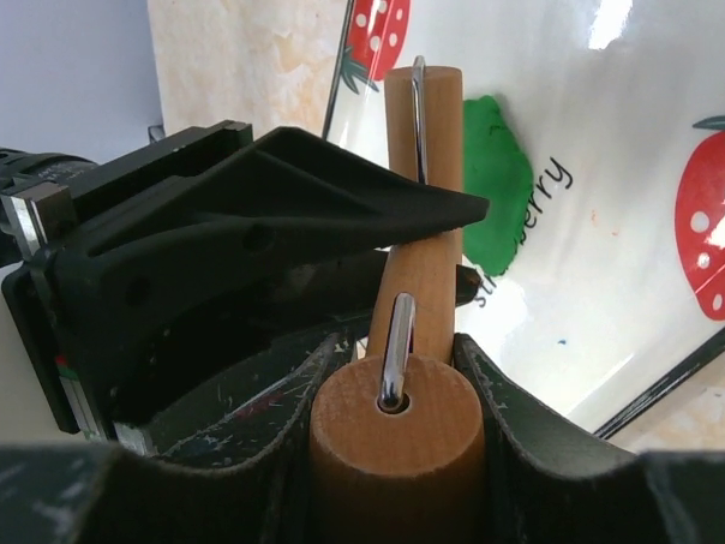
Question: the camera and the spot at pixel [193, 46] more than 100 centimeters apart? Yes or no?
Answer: no

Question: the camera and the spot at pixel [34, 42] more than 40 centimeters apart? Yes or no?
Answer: yes

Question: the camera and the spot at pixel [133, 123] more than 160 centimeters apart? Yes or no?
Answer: no

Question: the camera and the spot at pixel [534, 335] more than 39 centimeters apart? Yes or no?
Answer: no

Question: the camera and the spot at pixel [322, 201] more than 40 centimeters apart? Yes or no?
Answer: no

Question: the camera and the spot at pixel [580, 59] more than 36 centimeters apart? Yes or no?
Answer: no

